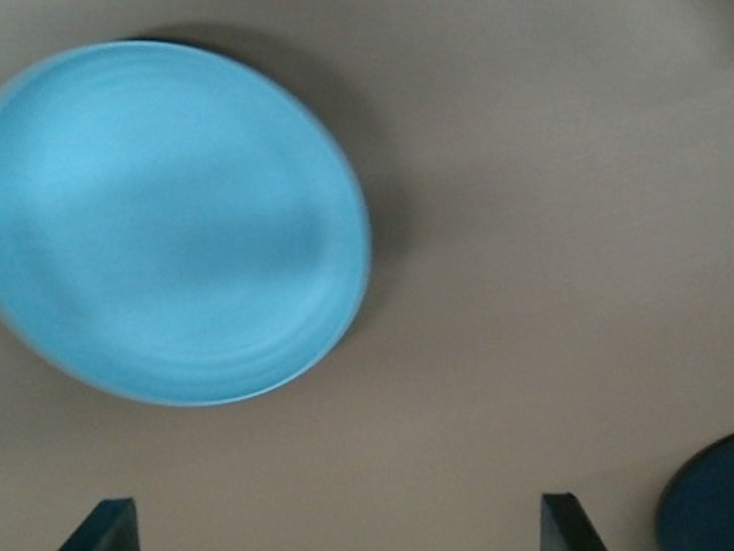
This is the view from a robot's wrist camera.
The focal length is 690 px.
(1) Quick one: lateral offset from the jaws to the blue plate at column 161, row 216? Use inches. Reply in plain English.
Solution: The sideways correction needed to align the end effector with the blue plate at column 161, row 216 is 4.2 inches left.
(2) Please estimate how far the blue plate at column 161, row 216 lies ahead of the gripper tips along its pointing axis. Use inches. Reply in plain English.
Solution: Moving straight along its axis, the tool tip reaches the level of the blue plate at column 161, row 216 after 8.0 inches.
(3) What vertical offset, in the gripper frame, lies between the blue plate at column 161, row 216 and the gripper's approach axis? Use inches. Reply in plain English.
Solution: In the wrist view, the vertical jog that puts the tool tip in line with the blue plate at column 161, row 216 is 2.3 inches up.
